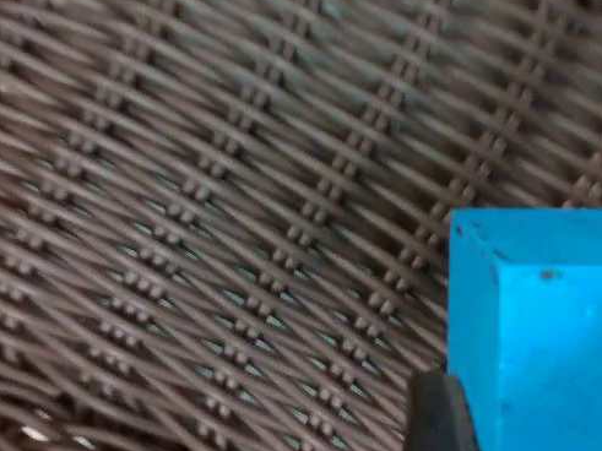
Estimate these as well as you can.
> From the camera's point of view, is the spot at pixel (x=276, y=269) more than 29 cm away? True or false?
False
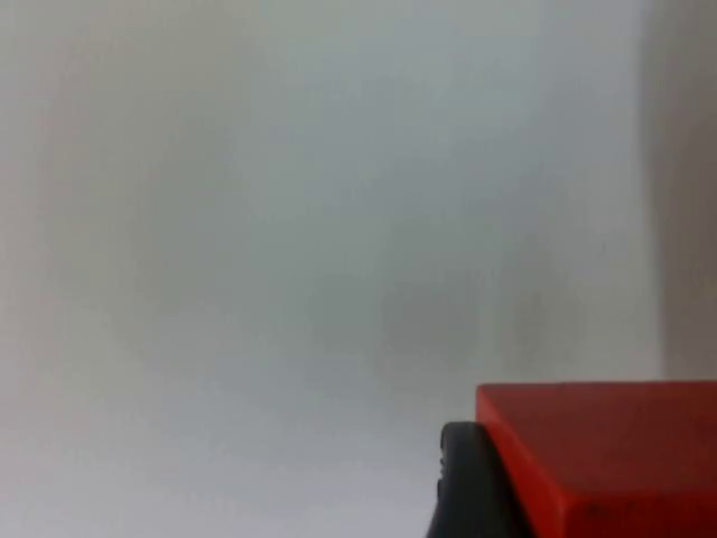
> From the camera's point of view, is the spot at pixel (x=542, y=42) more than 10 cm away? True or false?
True
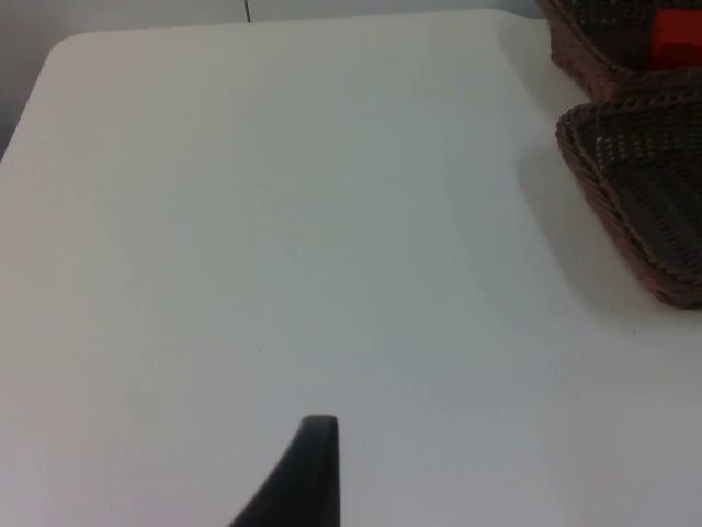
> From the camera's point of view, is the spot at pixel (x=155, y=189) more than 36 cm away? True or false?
True
